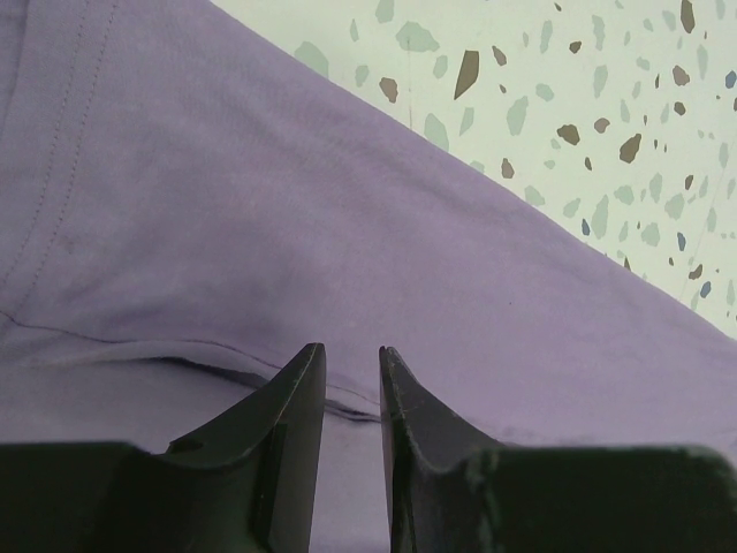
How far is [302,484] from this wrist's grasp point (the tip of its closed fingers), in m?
0.049

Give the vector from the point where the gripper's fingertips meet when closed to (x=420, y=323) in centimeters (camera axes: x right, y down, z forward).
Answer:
(3.0, -0.3, 7.2)

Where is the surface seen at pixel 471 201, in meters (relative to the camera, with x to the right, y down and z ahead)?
(0.048, -0.039, 0.224)

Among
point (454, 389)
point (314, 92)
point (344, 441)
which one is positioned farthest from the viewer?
point (454, 389)

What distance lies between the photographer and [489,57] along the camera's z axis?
22.2cm

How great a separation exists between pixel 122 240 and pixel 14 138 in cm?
4.2

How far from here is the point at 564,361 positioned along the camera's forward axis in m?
0.272

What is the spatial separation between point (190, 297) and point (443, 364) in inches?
4.99

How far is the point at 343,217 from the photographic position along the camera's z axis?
0.637ft

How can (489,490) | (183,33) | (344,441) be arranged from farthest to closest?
(344,441) > (183,33) > (489,490)

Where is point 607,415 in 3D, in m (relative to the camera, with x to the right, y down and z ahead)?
(0.157, 0.092, 0.302)

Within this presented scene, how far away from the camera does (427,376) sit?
0.227 metres

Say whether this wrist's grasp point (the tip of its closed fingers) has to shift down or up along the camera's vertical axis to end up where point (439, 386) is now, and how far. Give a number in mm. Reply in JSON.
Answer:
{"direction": "down", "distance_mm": 30}

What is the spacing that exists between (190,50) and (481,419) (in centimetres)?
22.2

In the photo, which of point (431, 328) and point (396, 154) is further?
point (431, 328)

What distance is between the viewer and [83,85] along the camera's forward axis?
0.144m

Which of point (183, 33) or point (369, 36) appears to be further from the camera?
point (369, 36)

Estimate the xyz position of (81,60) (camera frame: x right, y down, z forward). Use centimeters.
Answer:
(-9.4, -7.0, 14.2)

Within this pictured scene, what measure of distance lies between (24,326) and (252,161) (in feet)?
0.311

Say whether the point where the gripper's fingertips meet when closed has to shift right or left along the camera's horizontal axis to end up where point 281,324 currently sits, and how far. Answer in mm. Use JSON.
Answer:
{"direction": "left", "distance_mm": 31}

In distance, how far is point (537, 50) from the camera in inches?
9.30

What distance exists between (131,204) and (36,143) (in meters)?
0.032

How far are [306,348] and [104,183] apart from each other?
9.0cm

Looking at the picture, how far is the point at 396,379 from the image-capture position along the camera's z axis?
0.357 feet

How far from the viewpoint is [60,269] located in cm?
14.8

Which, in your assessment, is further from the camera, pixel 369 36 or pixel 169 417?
pixel 369 36

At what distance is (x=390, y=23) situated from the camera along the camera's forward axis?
0.195m
